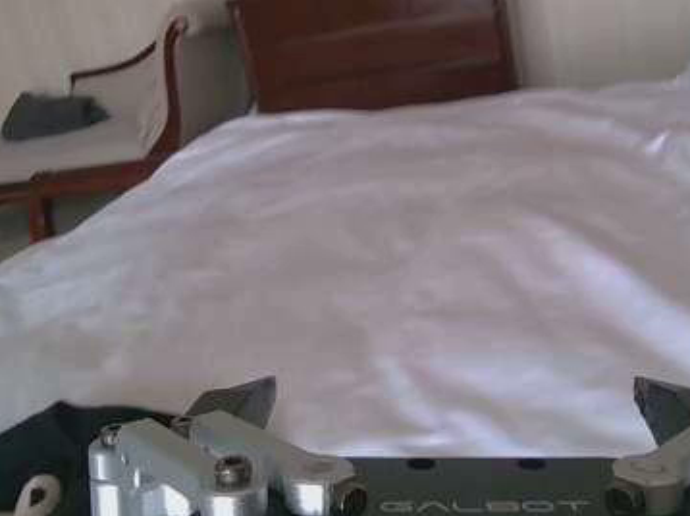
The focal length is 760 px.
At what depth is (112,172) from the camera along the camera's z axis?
6.167 feet

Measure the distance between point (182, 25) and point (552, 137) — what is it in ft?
6.97

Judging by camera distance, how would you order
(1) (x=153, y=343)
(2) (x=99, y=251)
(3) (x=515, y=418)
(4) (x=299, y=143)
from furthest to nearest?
(4) (x=299, y=143), (2) (x=99, y=251), (1) (x=153, y=343), (3) (x=515, y=418)

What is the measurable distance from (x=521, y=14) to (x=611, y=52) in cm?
43.3

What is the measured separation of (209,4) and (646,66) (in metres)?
1.87

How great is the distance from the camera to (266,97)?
3238 mm

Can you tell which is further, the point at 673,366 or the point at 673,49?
the point at 673,49

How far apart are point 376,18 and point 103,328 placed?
2.38m

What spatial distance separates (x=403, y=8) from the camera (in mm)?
2924

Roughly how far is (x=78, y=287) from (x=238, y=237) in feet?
0.69

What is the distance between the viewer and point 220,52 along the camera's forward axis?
3.29m

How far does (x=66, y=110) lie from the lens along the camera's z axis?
12.328 ft

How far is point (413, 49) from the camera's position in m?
2.98

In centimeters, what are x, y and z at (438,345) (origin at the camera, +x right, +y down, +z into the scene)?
(8.4, 7.7, 66.9)

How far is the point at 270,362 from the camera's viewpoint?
0.71m

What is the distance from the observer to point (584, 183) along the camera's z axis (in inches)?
36.74

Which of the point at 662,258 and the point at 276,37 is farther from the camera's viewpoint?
the point at 276,37

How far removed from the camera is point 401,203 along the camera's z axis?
3.353 feet

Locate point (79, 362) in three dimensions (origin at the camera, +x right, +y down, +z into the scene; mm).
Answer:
(-263, 104, 790)

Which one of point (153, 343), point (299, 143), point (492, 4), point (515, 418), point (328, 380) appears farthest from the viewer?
point (492, 4)

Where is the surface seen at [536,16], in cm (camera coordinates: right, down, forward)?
(84.3, -106.5, 321.2)

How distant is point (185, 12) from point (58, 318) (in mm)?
2305

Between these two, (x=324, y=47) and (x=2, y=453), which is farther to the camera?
(x=324, y=47)
